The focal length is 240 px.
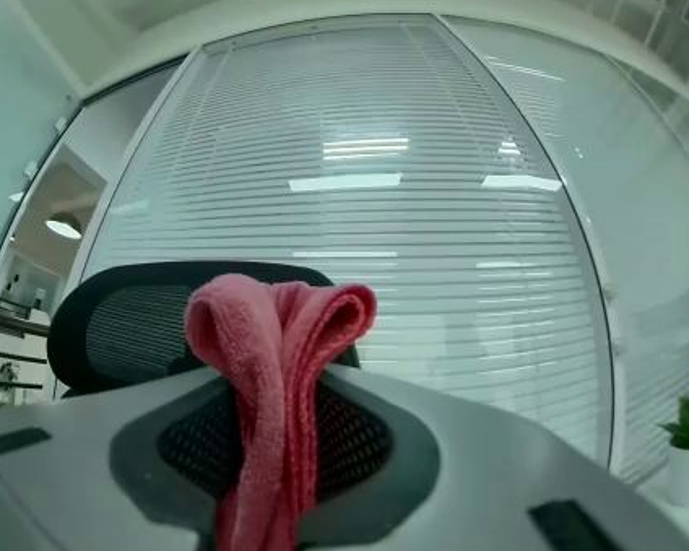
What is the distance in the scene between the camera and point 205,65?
69.5 cm

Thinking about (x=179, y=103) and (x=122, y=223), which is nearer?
(x=122, y=223)

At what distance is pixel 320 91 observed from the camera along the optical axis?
577 millimetres

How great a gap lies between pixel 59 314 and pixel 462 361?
52.4 cm

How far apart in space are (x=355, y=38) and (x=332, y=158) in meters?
0.70

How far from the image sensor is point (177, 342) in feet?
0.71

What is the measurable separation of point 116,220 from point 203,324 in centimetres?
65.3

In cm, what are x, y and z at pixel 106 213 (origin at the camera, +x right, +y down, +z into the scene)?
(-59.2, -14.2, 41.5)

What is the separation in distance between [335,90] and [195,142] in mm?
427

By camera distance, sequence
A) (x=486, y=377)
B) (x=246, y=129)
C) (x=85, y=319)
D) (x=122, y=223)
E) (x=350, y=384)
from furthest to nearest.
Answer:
1. (x=246, y=129)
2. (x=122, y=223)
3. (x=486, y=377)
4. (x=85, y=319)
5. (x=350, y=384)

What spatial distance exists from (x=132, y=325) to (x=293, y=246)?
284 millimetres

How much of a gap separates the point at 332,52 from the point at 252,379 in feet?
3.31

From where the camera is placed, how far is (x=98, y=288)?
18.6 cm

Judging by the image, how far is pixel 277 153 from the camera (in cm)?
49.9

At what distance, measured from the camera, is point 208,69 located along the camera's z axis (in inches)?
26.81

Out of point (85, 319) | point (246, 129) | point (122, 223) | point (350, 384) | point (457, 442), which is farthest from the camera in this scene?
point (246, 129)

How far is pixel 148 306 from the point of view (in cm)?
21.0

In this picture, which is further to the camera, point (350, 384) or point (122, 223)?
point (122, 223)

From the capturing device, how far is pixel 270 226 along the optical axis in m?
0.44

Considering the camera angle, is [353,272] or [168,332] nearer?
[168,332]

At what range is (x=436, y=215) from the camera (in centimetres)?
43.7

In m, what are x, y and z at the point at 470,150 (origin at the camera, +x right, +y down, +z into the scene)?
(0.287, -0.259, 0.486)

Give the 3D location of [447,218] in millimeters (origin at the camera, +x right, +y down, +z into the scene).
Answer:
(188, -97, 434)
